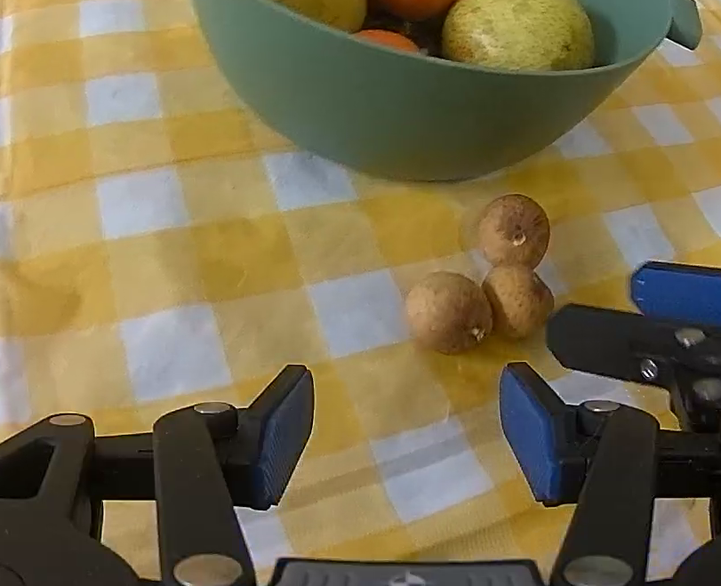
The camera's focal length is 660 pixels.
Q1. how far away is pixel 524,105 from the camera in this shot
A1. Approximately 187 millimeters.

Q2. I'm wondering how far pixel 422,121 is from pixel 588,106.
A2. Approximately 60 millimeters.

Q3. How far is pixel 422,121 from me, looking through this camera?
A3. Approximately 194 millimeters.

